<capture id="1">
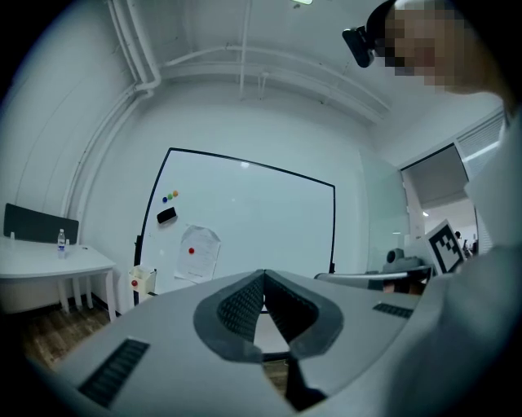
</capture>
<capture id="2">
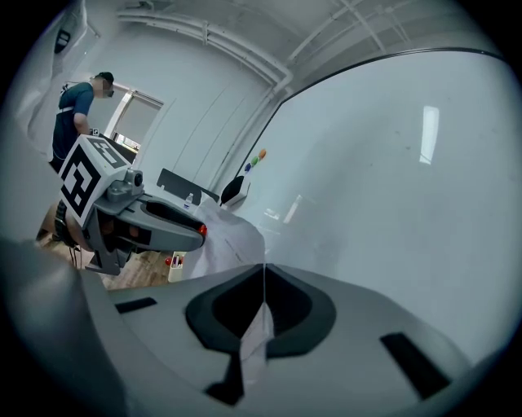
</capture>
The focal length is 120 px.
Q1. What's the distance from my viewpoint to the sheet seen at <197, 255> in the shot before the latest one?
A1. The distance between the lens and the sheet seen at <197, 255> in the shot before the latest one is 57.2 centimeters.

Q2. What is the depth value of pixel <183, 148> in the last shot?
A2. Seen from the camera, pixel <183, 148> in the last shot lies at a depth of 129.2 centimeters.

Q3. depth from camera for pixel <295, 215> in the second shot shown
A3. Looking through the camera, pixel <295, 215> in the second shot shown is about 14.9 centimeters away.

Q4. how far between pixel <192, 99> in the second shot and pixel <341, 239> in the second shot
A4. A straight line from pixel <192, 99> in the second shot to pixel <341, 239> in the second shot would be 197.0 centimeters long.

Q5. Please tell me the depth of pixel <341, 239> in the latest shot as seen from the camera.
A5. The range from the camera to pixel <341, 239> in the latest shot is 9.4 centimeters.

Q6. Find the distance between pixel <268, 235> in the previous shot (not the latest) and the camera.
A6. Relative to the camera, pixel <268, 235> in the previous shot (not the latest) sits at a depth of 67.4 centimeters.

